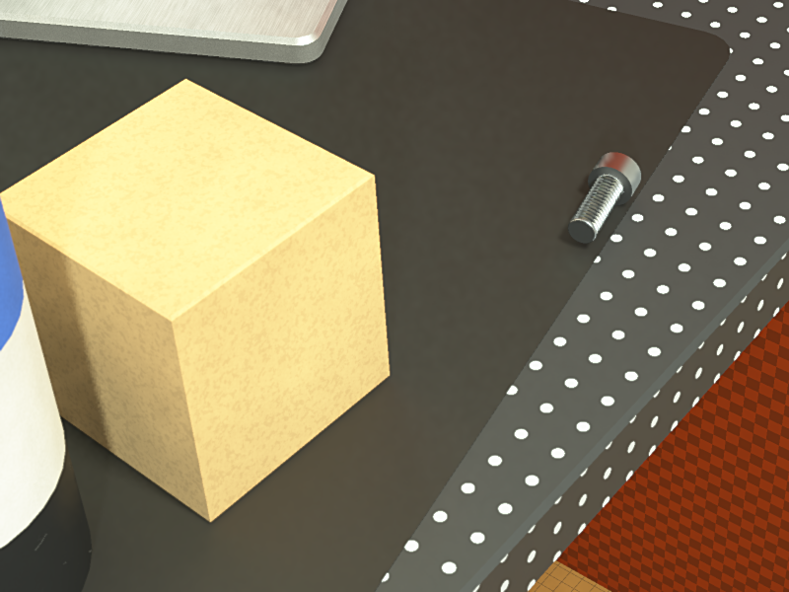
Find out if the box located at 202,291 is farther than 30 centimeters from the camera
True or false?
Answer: true
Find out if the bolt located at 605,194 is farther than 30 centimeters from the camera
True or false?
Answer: true
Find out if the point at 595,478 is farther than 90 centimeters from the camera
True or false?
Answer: false
